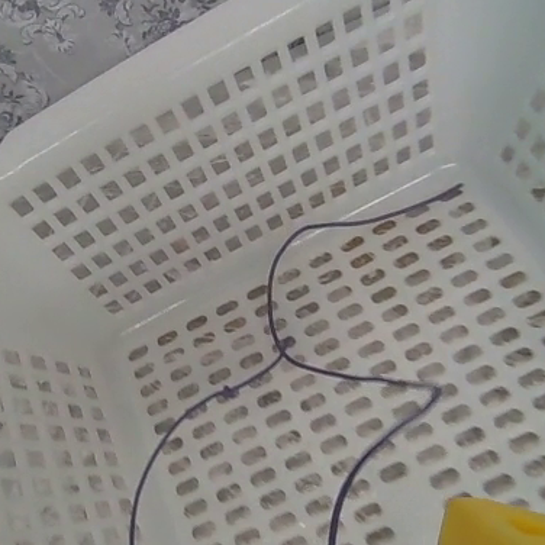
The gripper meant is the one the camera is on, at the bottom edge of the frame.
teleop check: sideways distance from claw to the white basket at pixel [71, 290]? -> Left 0.057 m
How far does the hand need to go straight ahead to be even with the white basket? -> 0.152 m
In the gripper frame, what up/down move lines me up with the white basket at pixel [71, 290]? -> Down 0.022 m
